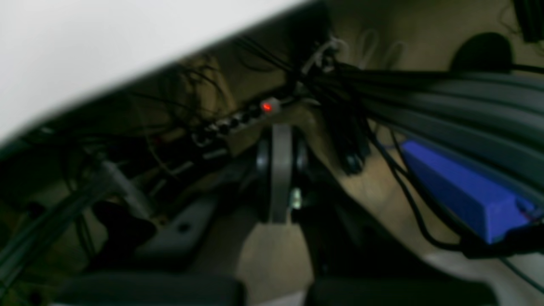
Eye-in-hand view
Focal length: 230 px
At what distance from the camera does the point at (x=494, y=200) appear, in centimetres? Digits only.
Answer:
17.7
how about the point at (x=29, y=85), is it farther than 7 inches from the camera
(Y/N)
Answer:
N
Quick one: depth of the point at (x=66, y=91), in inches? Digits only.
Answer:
3.4
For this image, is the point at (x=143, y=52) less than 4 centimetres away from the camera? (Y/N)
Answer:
N
